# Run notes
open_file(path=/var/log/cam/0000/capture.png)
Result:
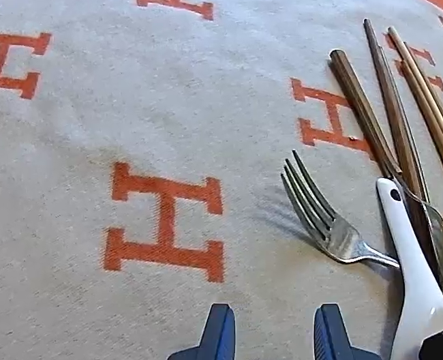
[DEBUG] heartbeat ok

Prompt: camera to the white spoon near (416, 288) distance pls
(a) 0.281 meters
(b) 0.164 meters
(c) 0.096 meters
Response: b

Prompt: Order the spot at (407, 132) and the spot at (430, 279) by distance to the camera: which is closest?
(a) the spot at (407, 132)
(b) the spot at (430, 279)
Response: b

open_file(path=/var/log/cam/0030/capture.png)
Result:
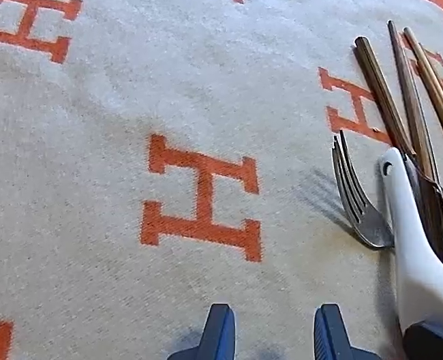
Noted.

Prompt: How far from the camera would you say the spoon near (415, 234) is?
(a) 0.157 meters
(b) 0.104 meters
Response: a

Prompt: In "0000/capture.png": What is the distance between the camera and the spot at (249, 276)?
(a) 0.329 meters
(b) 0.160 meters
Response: b

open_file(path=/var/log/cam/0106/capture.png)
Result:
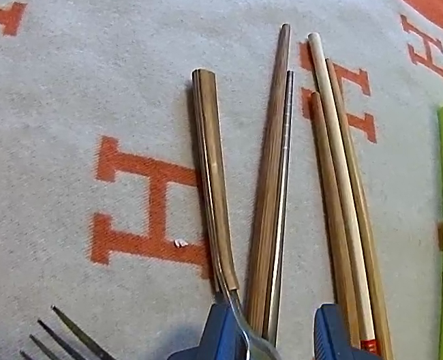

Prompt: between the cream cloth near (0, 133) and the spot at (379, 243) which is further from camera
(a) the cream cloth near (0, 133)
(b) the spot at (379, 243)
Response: b

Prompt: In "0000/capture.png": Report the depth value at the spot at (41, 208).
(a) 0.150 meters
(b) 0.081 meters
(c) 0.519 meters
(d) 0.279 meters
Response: a

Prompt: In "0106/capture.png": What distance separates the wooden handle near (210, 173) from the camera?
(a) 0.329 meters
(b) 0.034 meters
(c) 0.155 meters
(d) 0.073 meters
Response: c

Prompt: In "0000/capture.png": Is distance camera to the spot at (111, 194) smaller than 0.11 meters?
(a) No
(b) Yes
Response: a

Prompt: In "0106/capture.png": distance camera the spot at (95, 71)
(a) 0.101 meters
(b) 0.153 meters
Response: b

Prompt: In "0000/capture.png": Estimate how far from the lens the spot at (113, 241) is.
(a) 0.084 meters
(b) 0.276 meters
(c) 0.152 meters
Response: c

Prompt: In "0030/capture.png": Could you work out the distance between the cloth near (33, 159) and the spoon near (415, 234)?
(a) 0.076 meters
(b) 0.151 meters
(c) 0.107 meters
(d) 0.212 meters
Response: b

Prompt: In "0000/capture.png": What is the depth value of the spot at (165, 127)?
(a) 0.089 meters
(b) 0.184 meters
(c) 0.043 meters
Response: b

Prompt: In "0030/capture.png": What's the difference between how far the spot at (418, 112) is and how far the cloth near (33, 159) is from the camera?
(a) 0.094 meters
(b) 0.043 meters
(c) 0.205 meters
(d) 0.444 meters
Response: a

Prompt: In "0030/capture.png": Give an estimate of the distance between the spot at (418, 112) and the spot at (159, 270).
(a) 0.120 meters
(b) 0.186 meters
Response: b

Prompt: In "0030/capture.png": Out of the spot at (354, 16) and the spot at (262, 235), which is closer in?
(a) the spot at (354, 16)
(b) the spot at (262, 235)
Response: b

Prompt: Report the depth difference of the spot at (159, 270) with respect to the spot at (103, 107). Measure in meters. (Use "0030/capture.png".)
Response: -0.023 meters

